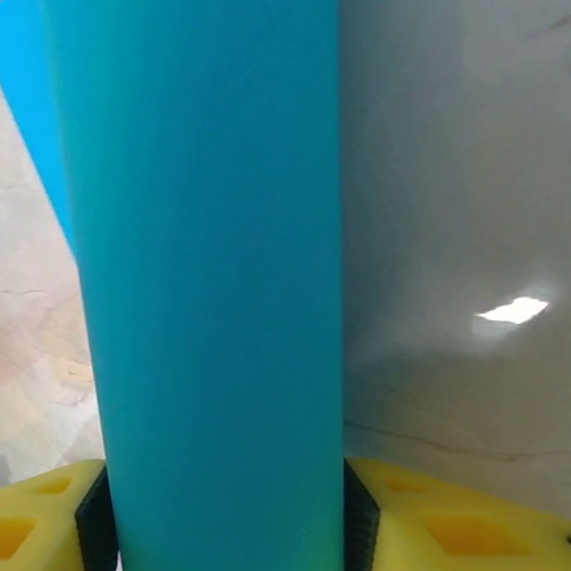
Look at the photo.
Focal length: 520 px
the teal paper at (199, 85) lateral displacement from the fingertips: left by 0.3 cm
the teal paper at (199, 85) vertical offset from gripper line, gripper frame: up by 6.8 cm
